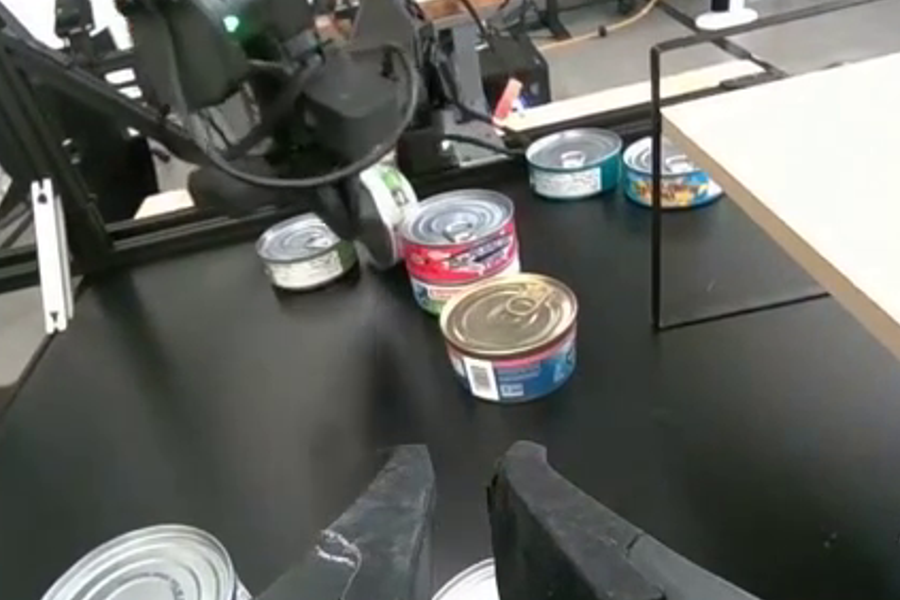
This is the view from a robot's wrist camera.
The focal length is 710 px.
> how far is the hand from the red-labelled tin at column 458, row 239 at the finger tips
Around 392 mm
